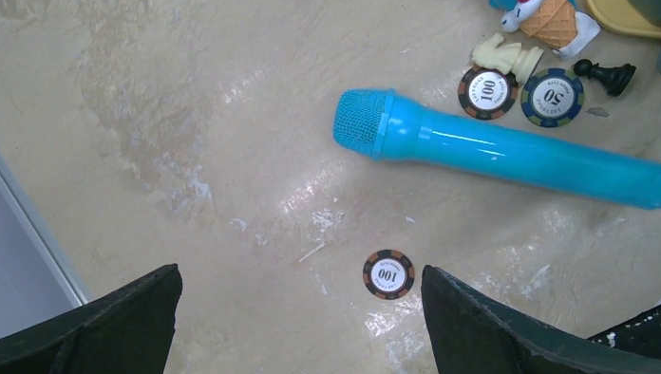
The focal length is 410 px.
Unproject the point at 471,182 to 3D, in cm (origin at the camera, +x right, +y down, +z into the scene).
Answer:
(10.3, -0.3, 30.1)

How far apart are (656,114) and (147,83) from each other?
0.378 meters

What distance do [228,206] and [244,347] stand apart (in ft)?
0.408

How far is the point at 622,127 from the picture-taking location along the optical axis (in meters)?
0.281

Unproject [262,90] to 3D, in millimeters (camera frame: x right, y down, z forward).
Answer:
(-53, -75, 322)

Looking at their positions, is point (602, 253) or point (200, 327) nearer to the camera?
point (602, 253)

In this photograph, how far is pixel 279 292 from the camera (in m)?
0.336

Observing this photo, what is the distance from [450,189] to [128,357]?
0.251m

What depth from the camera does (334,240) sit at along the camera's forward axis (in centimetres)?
32.3

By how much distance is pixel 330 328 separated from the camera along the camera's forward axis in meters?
0.331

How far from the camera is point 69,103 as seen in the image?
0.354 m

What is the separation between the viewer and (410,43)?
11.83 inches

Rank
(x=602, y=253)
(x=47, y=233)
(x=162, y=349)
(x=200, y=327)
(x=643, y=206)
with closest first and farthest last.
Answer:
(x=162, y=349) → (x=643, y=206) → (x=602, y=253) → (x=200, y=327) → (x=47, y=233)

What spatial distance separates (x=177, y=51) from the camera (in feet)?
1.089

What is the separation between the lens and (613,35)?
0.277m

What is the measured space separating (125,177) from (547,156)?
328 mm

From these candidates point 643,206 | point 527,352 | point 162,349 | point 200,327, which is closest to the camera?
point 527,352

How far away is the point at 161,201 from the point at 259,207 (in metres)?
0.089

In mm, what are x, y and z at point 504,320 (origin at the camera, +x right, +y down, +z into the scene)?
(39, 30, 90)

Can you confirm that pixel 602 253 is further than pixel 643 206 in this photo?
Yes

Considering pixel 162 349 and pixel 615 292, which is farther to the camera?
pixel 615 292

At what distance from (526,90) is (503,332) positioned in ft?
0.809

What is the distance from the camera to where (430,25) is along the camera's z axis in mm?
297
